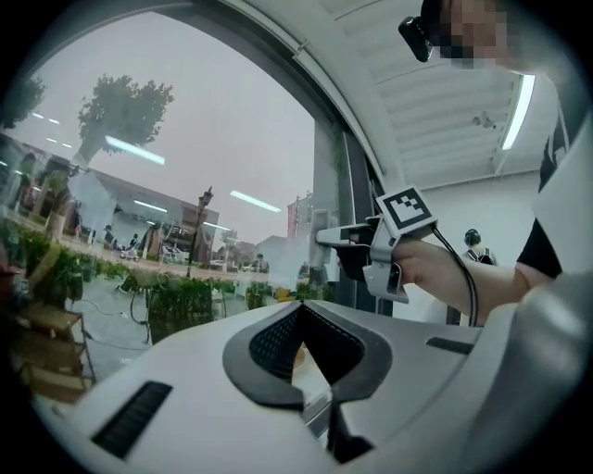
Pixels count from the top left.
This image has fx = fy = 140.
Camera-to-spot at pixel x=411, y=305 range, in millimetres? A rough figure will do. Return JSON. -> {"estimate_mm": 1342}
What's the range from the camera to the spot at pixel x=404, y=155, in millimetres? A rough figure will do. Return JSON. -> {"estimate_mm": 1573}
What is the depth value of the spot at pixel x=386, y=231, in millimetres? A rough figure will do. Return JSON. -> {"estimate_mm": 168}
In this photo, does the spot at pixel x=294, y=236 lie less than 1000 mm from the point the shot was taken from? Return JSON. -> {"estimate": true}
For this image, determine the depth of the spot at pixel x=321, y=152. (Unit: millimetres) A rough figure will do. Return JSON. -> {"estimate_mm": 1006}
